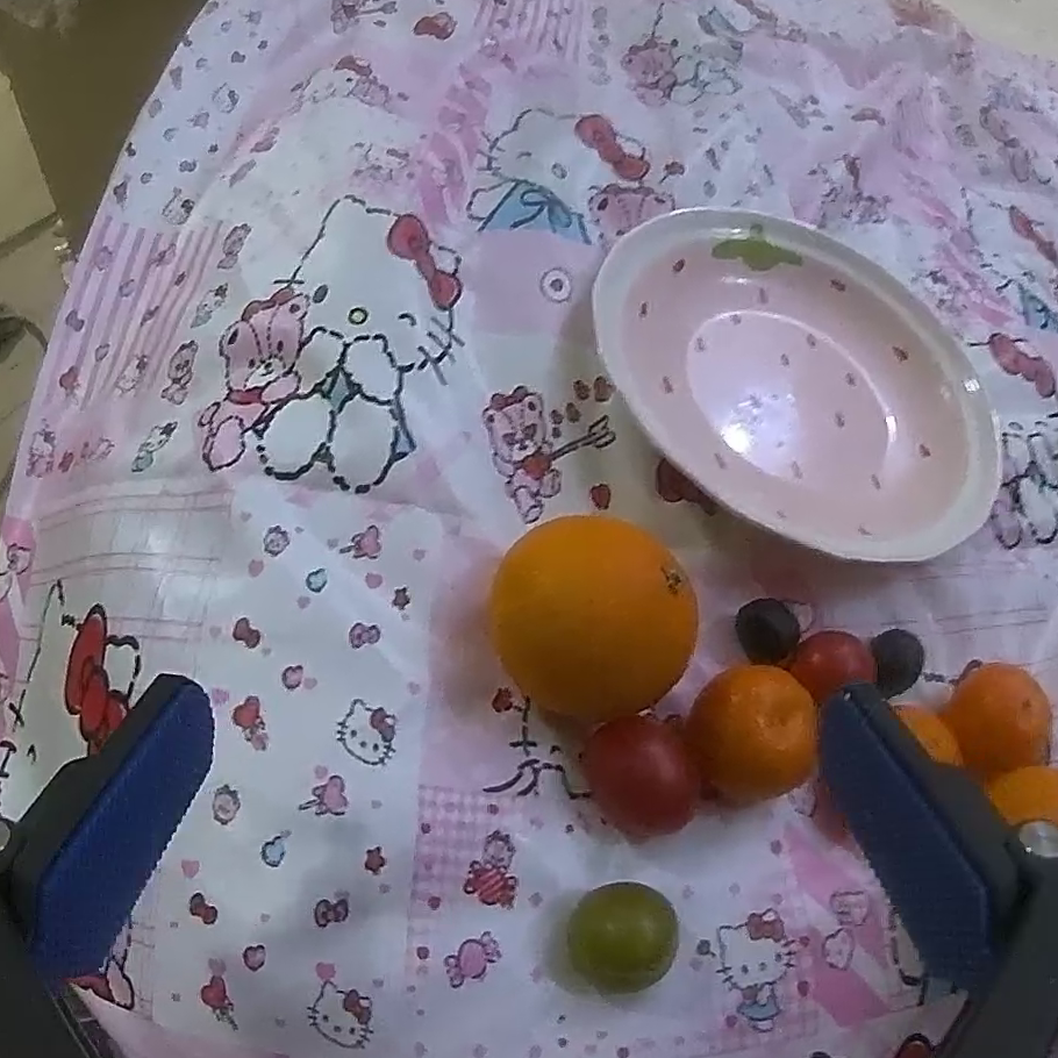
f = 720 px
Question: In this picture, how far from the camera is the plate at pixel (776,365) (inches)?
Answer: 12.4 in

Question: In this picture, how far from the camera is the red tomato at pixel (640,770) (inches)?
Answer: 7.4 in

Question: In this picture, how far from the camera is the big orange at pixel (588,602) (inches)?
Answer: 7.4 in

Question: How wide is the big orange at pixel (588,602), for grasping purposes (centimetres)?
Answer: 5.9 cm

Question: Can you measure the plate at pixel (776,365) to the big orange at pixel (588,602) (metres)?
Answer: 0.183 m

